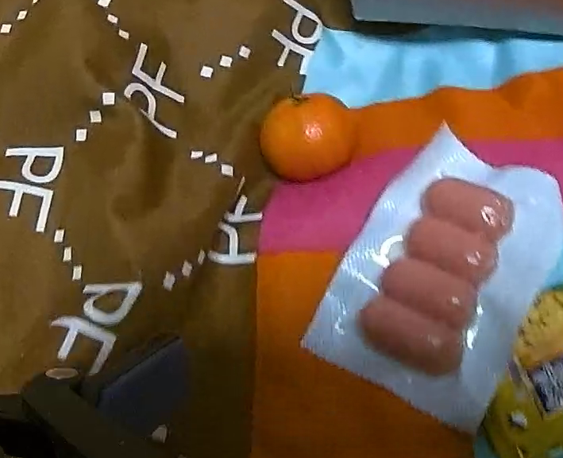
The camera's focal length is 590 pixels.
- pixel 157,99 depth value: 0.223 m.
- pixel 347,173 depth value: 0.221 m.
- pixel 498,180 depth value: 0.191 m.
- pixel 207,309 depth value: 0.197 m.
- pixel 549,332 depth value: 0.175 m.
